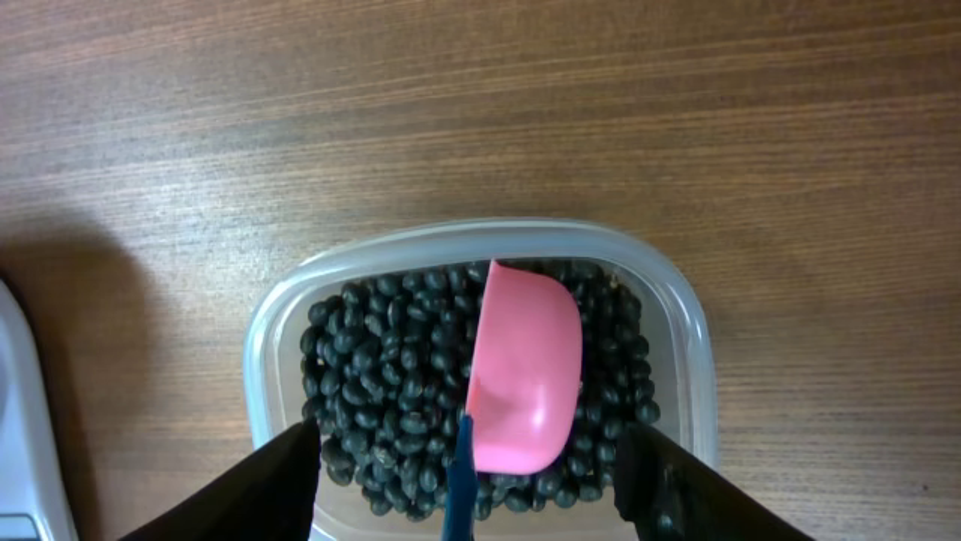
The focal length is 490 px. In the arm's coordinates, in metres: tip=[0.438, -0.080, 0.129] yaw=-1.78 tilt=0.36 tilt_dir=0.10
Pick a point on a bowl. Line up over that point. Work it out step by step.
Bowl: pixel (452, 242)
Spot straight below the gripper: (497, 368)
Error right in the image ≈ -0.016 m
Error up in the image ≈ 0.037 m
Image right, in the arm's axes = (cos(yaw), sin(yaw)) = (cos(-1.78), sin(-1.78)) = (-0.208, -0.978)
Image up, in the arm's axes = (-sin(yaw), cos(yaw)) = (0.978, -0.208)
Move = error right × image right + error up × image up = -0.016 × (-0.208, -0.978) + 0.037 × (0.978, -0.208) = (0.040, 0.008) m
Goal = tip + move = (0.438, -0.080) + (0.040, 0.008) = (0.478, -0.072) m
Distance to move = √(0.040² + 0.008²) = 0.041 m
Lined up to begin with (within 0.02 m)? 0.041 ≥ 0.02, so no
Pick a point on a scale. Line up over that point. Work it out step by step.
Scale: pixel (35, 511)
Spot straight below the gripper: (497, 368)
Error right in the image ≈ -0.256 m
Error up in the image ≈ -0.110 m
Image right, in the arm's axes = (cos(yaw), sin(yaw)) = (cos(-1.78), sin(-1.78)) = (-0.208, -0.978)
Image up, in the arm's axes = (-sin(yaw), cos(yaw)) = (0.978, -0.208)
Move = error right × image right + error up × image up = -0.256 × (-0.208, -0.978) + (-0.110) × (0.978, -0.208) = (-0.054, 0.273) m
Goal = tip + move = (0.438, -0.080) + (-0.054, 0.273) = (0.384, 0.193) m
Distance to move = √((-0.054)² + 0.273²) = 0.278 m
Lined up to begin with (within 0.02 m)? 0.278 ≥ 0.02, so no
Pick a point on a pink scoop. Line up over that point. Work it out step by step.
Pink scoop: pixel (526, 373)
Spot straight below the gripper: (497, 368)
Error right in the image ≈ 0.009 m
Error up in the image ≈ -0.002 m
Image right, in the arm's axes = (cos(yaw), sin(yaw)) = (cos(-1.78), sin(-1.78)) = (-0.208, -0.978)
Image up, in the arm's axes = (-sin(yaw), cos(yaw)) = (0.978, -0.208)
Move = error right × image right + error up × image up = 0.009 × (-0.208, -0.978) + (-0.002) × (0.978, -0.208) = (-0.004, -0.008) m
Goal = tip + move = (0.438, -0.080) + (-0.004, -0.008) = (0.434, -0.088) m
Distance to move = √((-0.004)² + (-0.008)²) = 0.009 m
Lined up to begin with (within 0.02 m)? 0.009 < 0.02, so yes
